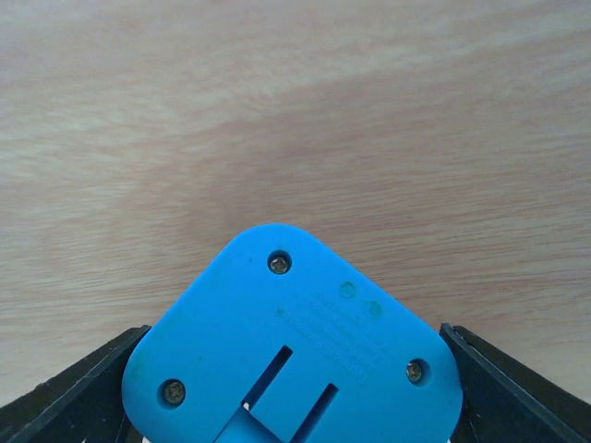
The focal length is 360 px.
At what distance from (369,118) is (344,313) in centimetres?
7.6

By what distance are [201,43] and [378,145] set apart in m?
0.080

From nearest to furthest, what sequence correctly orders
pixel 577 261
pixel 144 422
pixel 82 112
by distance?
pixel 144 422 < pixel 577 261 < pixel 82 112

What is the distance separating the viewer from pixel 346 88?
0.131 m

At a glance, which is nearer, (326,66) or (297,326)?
(297,326)

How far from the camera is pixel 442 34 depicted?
127 millimetres

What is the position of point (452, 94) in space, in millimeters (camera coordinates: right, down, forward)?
(55, -43, 125)

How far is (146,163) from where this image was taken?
0.465ft

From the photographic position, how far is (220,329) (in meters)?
0.078

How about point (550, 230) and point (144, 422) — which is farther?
point (550, 230)

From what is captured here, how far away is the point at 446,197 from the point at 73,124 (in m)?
0.149

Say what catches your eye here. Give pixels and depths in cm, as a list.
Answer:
- blue plug (278, 305): 8.0 cm

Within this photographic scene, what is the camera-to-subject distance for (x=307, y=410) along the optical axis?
0.240 feet

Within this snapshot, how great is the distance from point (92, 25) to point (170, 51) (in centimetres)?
3.9

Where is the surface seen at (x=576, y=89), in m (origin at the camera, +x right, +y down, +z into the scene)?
(0.093, -0.043, 0.118)

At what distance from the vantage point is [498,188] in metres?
0.119

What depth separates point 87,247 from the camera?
143mm

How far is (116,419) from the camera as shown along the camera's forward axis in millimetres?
76
